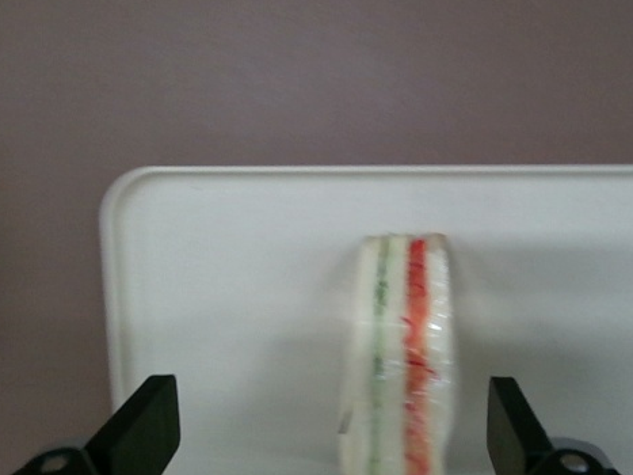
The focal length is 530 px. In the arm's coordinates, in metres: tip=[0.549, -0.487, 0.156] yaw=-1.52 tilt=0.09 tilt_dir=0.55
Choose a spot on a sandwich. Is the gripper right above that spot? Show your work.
Sandwich: at (404, 376)
Where the gripper would land: (363, 289)
Gap right in the picture ≈ 0.022 m
Gap up in the picture ≈ -0.034 m
Picture right, in the arm's axes = (cos(yaw), sin(yaw)) = (cos(-1.52), sin(-1.52)) = (0.051, -0.999)
Picture up, in the arm's axes = (-sin(yaw), cos(yaw)) = (0.999, 0.051)
Move = gap right · picture right + gap up · picture up = 0.022 · (0.051, -0.999) + (-0.034) · (0.999, 0.051) = (-0.033, -0.024) m
Goal = tip + move = (0.549, -0.487) + (-0.033, -0.024) = (0.516, -0.511) m
Distance to move = √((-0.033)² + (-0.024)²) = 0.041 m
Lined up (within 0.02 m)? 0.041 ≥ 0.02, so no
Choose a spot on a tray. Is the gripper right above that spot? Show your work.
Tray: at (210, 276)
Where the gripper would land: (363, 289)
Gap right in the picture ≈ -0.095 m
Gap up in the picture ≈ 0.001 m
Picture right, in the arm's axes = (cos(yaw), sin(yaw)) = (cos(-1.52), sin(-1.52)) = (0.051, -0.999)
Picture up, in the arm's axes = (-sin(yaw), cos(yaw)) = (0.999, 0.051)
Move = gap right · picture right + gap up · picture up = -0.095 · (0.051, -0.999) + 0.001 · (0.999, 0.051) = (-0.004, 0.095) m
Goal = tip + move = (0.549, -0.487) + (-0.004, 0.095) = (0.545, -0.392) m
Distance to move = √((-0.004)² + 0.095²) = 0.095 m
Lined up (within 0.02 m)? 0.095 ≥ 0.02, so no
